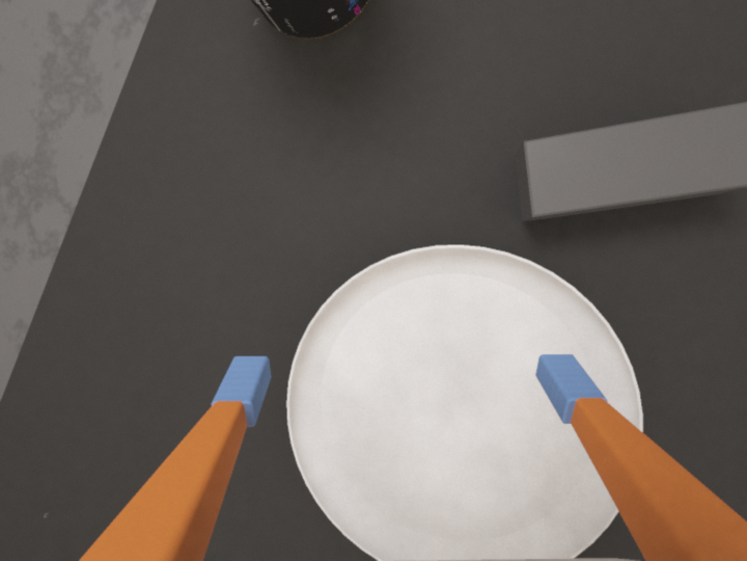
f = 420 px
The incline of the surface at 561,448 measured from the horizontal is 0°.
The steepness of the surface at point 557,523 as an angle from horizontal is 28°.
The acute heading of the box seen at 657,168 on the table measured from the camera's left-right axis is 8°.
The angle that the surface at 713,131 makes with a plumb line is 90°.
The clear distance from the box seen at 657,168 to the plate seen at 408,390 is 1.7 cm.
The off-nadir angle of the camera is 11°.
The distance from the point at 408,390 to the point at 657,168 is 14.3 cm.
